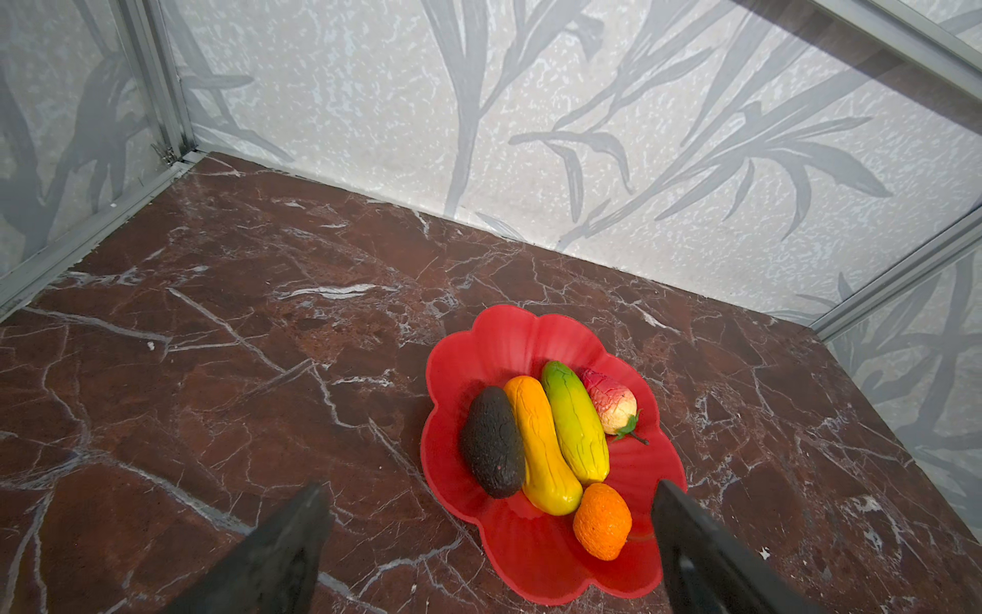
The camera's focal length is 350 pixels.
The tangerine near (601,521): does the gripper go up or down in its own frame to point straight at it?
Down.
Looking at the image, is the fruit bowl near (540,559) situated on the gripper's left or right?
Right.
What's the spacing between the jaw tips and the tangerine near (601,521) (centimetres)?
Around 22.2 centimetres.
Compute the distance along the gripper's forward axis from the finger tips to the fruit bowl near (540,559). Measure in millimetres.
Around 92 millimetres.
